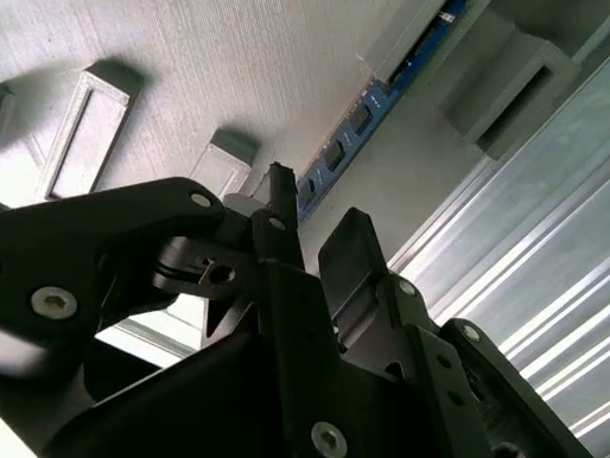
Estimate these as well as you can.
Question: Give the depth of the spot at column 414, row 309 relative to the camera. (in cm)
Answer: 12.2

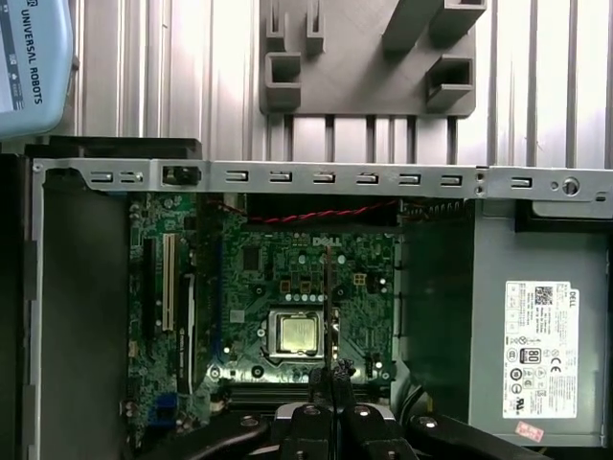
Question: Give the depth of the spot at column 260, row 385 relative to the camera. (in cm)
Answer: 35.2

